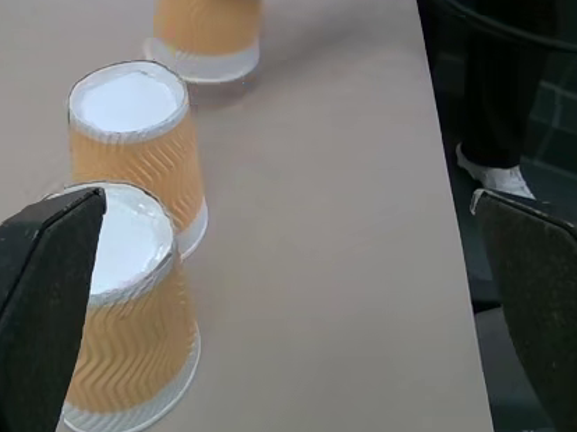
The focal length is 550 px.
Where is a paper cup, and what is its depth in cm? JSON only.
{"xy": [133, 133], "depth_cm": 22.3}
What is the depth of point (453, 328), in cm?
25.8
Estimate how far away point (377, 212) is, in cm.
30.7
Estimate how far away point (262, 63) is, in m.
0.395
